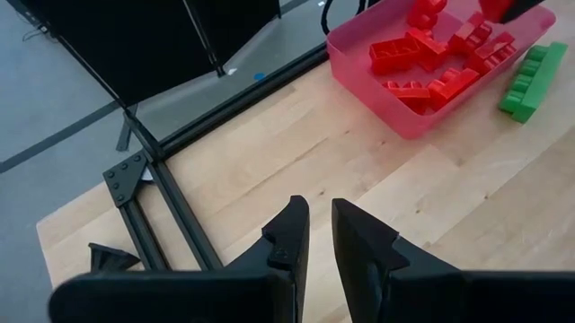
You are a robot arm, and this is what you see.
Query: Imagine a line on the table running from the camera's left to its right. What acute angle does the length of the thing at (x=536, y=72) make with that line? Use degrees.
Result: approximately 55 degrees
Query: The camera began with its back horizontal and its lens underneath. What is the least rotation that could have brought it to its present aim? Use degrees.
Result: approximately 27 degrees
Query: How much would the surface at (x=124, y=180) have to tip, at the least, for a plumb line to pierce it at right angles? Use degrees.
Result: approximately 3 degrees
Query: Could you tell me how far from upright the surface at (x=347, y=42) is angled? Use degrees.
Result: approximately 10 degrees
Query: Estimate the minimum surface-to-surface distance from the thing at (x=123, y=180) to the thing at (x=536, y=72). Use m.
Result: approximately 0.251 m
